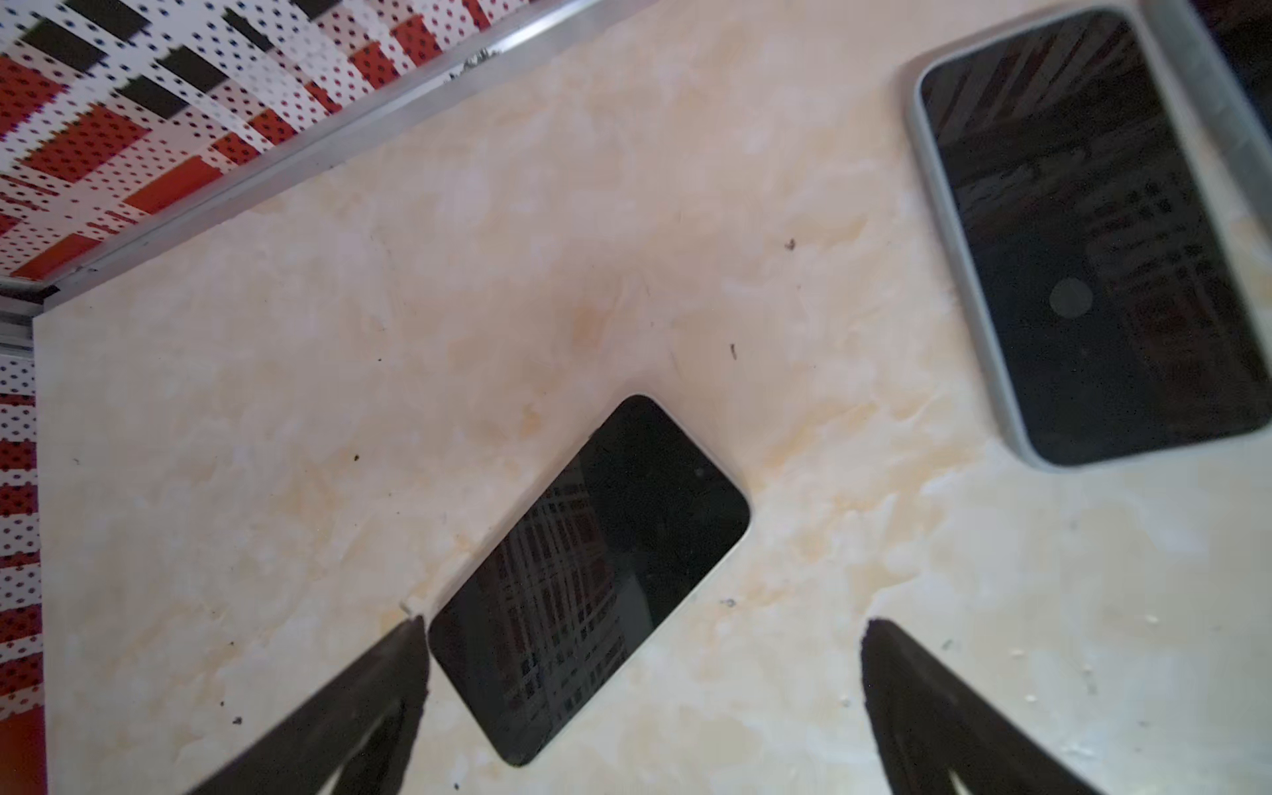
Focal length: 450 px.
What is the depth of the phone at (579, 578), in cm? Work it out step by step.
Actual span ≈ 14.5 cm
Opposite edges: (465, 703), (700, 449)
Span in pixels = √((700 − 465)² + (703 − 449)²) = 346 px
Distance from the camera = focal length × actual span ÷ span in pixels = 450 × 14.5 ÷ 346 = 18.9 cm
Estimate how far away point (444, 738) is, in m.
0.201
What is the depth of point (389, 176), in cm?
24.1
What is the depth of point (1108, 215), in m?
0.155
